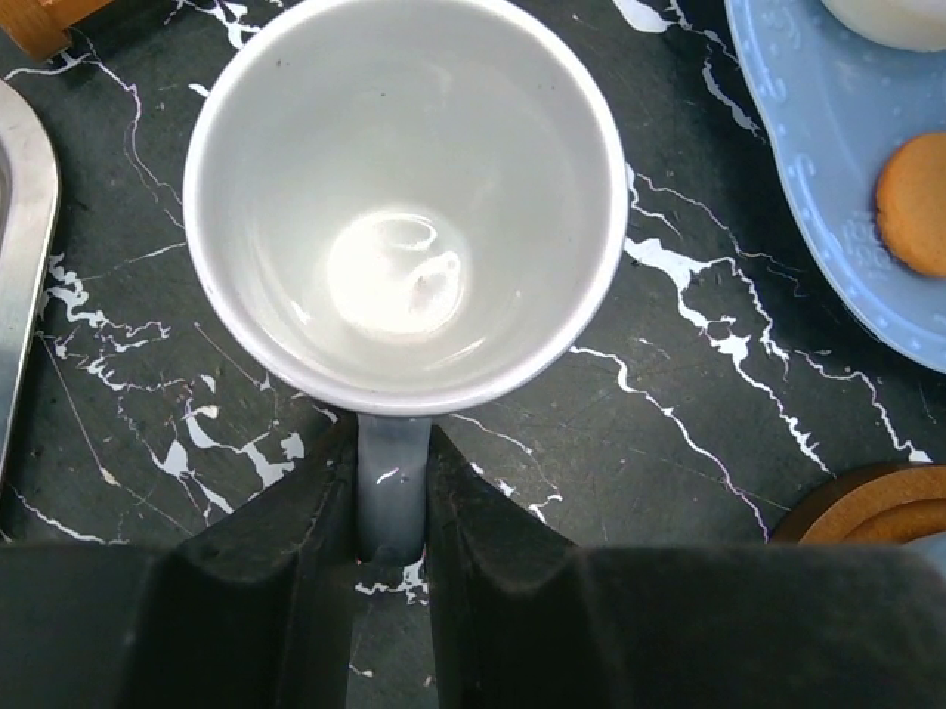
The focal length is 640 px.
How far is the mug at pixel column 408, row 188 in front of your fingers, counting only the gripper's forward direction?
a: 0.053 m b: 0.032 m c: 0.019 m d: 0.087 m
Answer:
c
L/R offset to the mug from the tips?
Answer:
0.004 m to the right
left/right distance from the fingertips to the brown saucer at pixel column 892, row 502
a: 0.146 m to the right b: 0.146 m to the left
Answer:
a
